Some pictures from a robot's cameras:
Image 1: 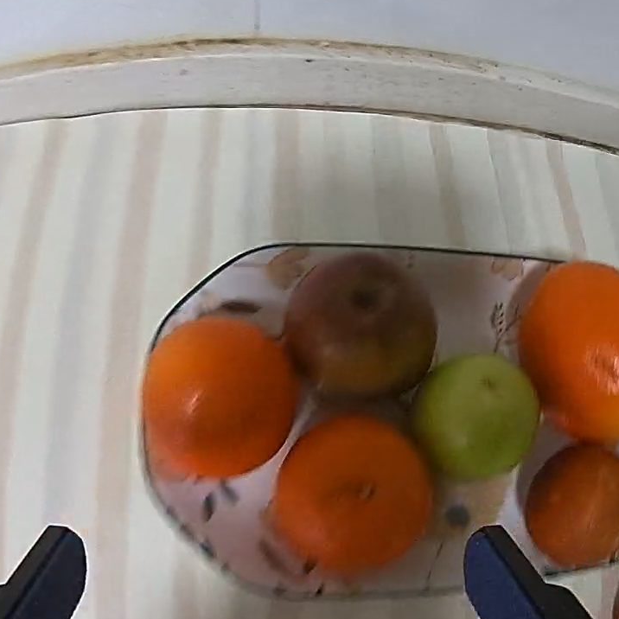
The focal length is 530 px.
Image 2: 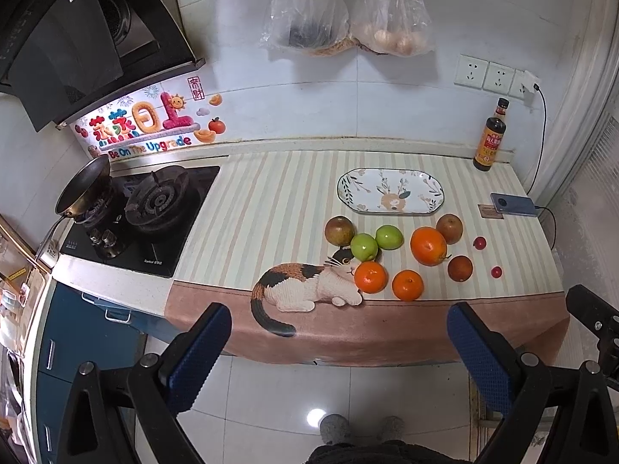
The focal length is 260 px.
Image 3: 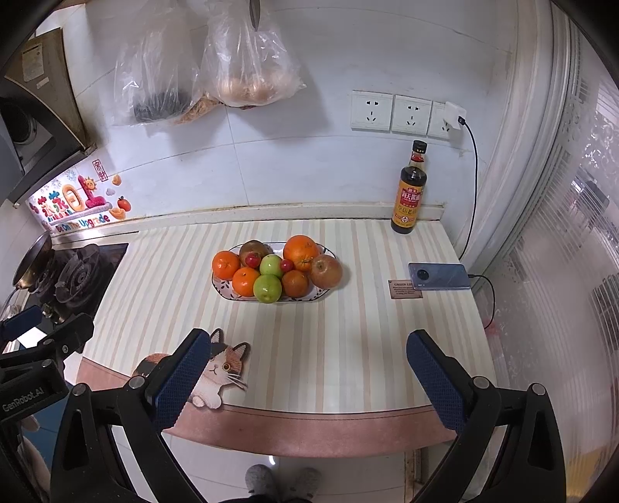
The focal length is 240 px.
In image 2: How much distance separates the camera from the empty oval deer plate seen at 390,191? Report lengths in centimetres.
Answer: 67.4
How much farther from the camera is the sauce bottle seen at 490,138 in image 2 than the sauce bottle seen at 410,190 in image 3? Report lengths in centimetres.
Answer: 14.8
